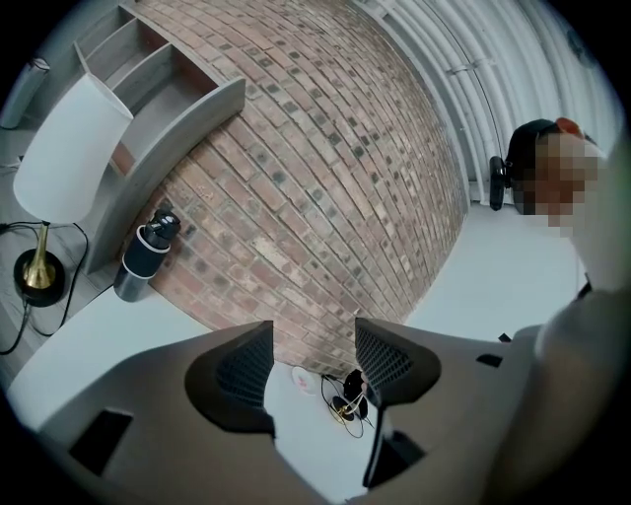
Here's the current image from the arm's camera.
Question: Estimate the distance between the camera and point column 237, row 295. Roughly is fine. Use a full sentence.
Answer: The distance between the lens and point column 237, row 295 is 43 centimeters.

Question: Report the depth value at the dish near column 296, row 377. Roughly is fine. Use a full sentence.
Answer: The dish near column 296, row 377 is at a depth of 52 centimeters.

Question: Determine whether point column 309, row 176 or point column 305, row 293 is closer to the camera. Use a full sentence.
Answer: In the depth comparison of point column 309, row 176 and point column 305, row 293, the closer one is point column 309, row 176.

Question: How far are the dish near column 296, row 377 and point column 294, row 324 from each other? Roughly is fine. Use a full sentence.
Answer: A straight line from the dish near column 296, row 377 to point column 294, row 324 would be 26 centimeters long.

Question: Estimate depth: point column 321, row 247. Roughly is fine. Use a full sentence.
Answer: The range from the camera to point column 321, row 247 is 50 centimeters.

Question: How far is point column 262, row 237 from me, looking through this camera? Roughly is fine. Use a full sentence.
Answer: The camera's distance to point column 262, row 237 comes out to 42 centimeters.

